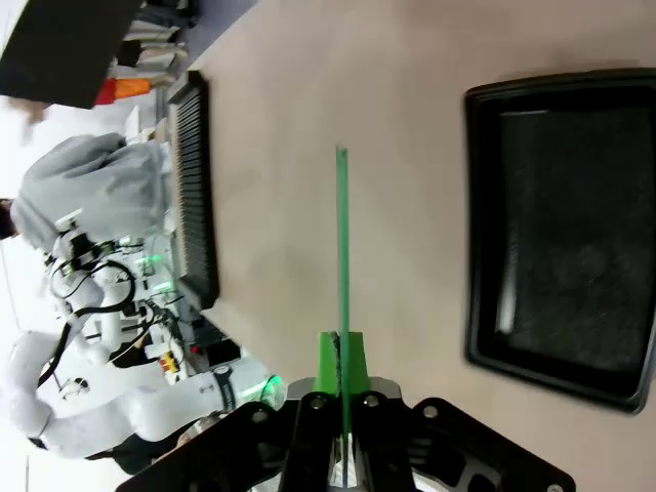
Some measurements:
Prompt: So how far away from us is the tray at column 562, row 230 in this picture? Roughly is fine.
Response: Approximately 20 cm.

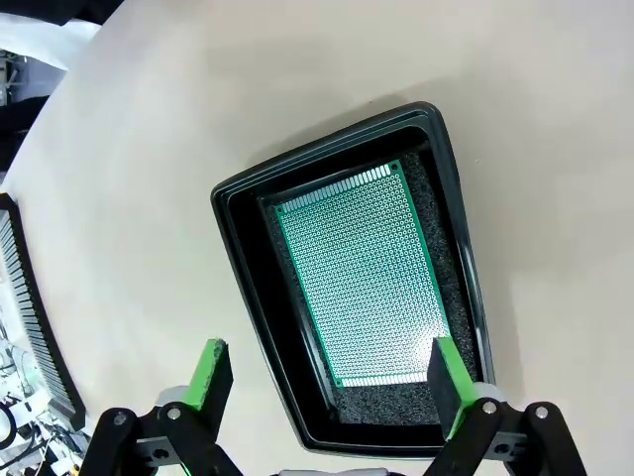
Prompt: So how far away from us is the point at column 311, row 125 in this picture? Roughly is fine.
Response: Approximately 20 cm.

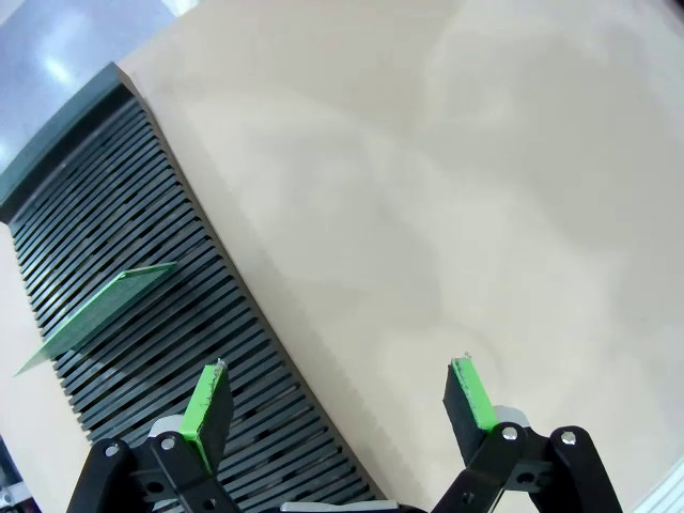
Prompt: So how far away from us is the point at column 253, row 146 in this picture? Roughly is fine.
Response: Approximately 27 cm.

